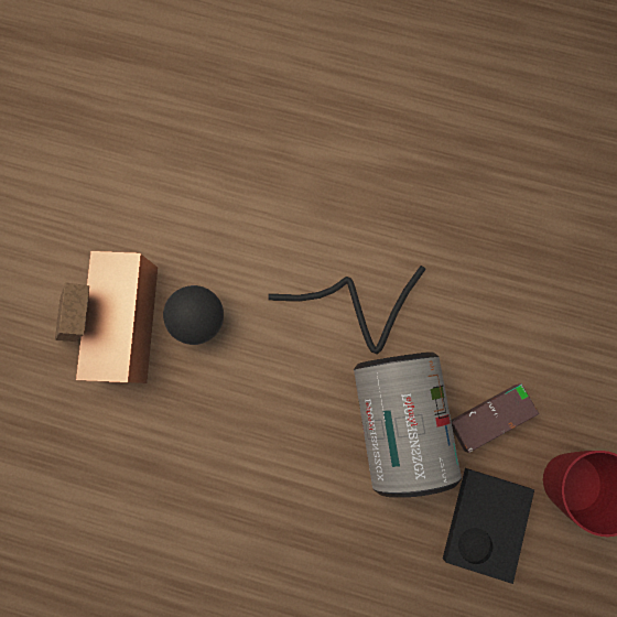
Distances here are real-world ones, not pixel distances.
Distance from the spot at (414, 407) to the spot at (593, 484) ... 7.8 inches
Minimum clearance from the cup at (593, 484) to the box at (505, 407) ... 1.6 inches
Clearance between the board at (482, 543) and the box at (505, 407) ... 0.6 inches
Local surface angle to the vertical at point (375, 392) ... 46°
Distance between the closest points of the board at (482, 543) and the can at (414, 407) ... 0.8 inches
